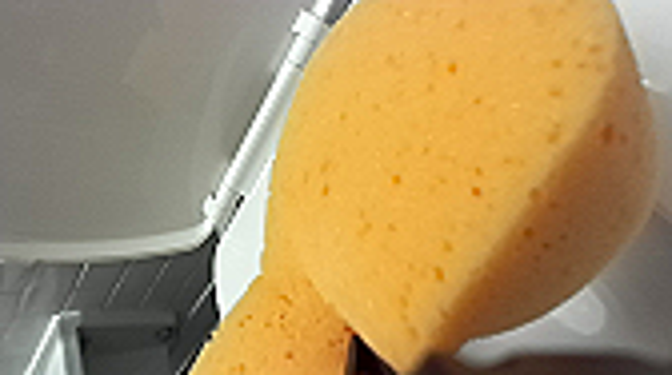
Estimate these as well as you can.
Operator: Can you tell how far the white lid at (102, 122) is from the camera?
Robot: 27.3 cm
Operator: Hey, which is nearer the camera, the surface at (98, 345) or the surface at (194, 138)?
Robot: the surface at (194, 138)
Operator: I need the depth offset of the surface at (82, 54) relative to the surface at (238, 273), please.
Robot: -8.0 cm
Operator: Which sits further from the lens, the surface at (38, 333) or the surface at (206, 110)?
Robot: the surface at (38, 333)
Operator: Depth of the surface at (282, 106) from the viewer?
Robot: 30.8 cm
